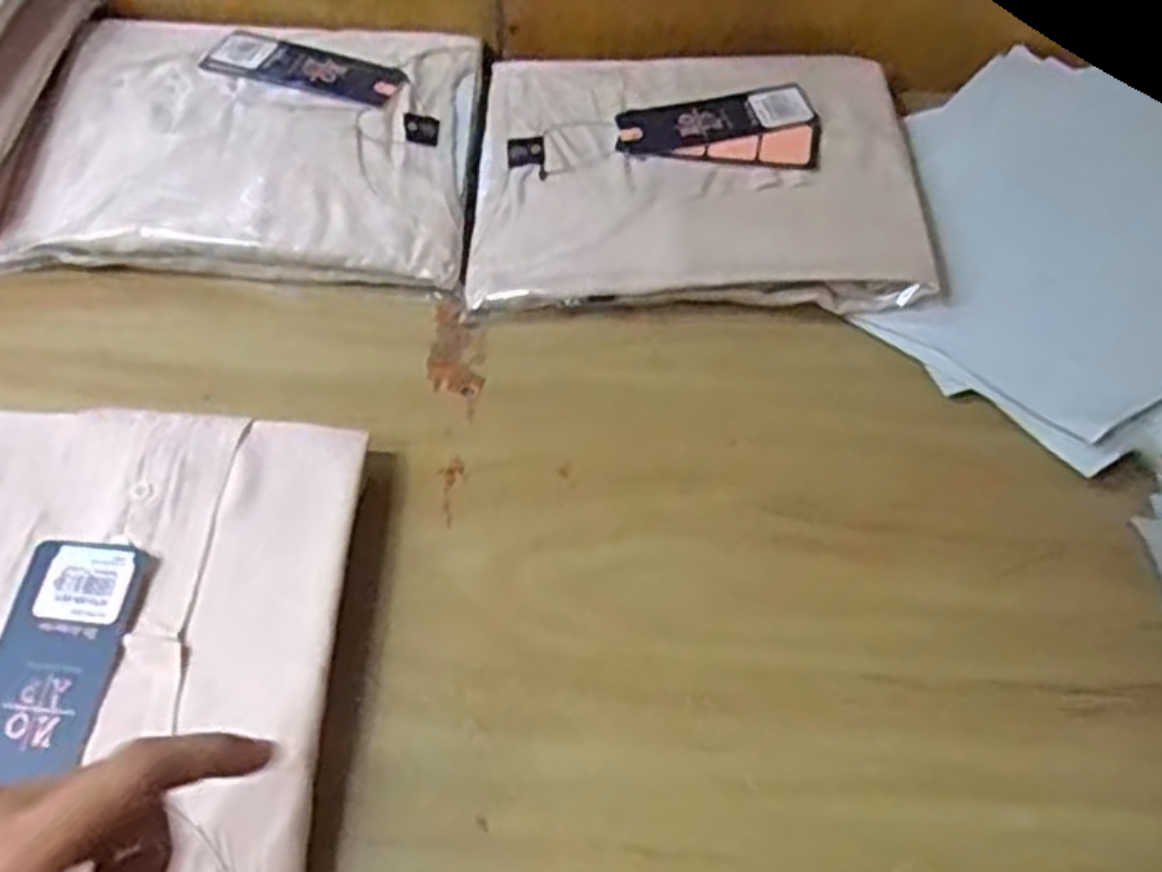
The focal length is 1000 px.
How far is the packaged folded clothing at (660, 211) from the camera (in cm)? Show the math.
Edges: (475, 199), (922, 199)
Real size ≈ 26.5 cm
Apparent size = 922 - 475 = 447 px
Distance from the camera = focal length * real size / apparent size = 1000 * 26.5 / 447 = 59.3 cm
